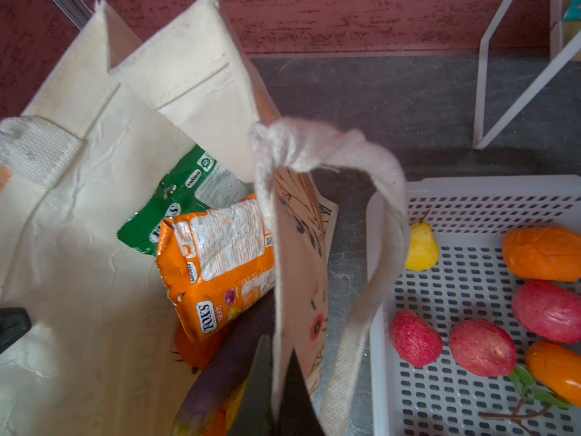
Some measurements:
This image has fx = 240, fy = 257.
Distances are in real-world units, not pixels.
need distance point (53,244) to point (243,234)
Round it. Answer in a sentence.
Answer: It comes to 14 centimeters.
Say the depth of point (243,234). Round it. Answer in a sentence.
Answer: Point (243,234) sits about 17 centimeters away.
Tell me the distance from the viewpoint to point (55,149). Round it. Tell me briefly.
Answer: Roughly 15 centimeters from the viewpoint.
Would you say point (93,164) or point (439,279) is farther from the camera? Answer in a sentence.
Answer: Point (439,279) is farther.
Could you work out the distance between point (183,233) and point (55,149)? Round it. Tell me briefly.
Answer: Roughly 10 centimeters.
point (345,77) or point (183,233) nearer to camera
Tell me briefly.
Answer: point (183,233)
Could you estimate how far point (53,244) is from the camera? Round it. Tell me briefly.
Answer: About 17 centimeters from the camera.
